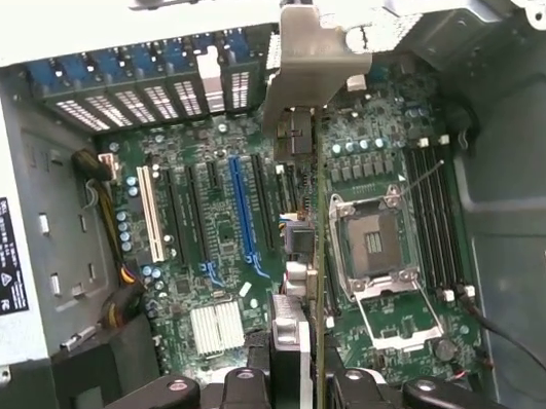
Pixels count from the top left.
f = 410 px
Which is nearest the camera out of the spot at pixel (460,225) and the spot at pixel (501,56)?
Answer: The spot at pixel (501,56).
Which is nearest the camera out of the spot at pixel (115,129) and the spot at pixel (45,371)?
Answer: The spot at pixel (45,371).
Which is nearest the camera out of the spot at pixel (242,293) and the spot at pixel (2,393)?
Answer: The spot at pixel (2,393).
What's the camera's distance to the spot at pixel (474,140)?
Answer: Around 14.3 inches.
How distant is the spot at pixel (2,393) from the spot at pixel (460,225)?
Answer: Around 15.1 inches.
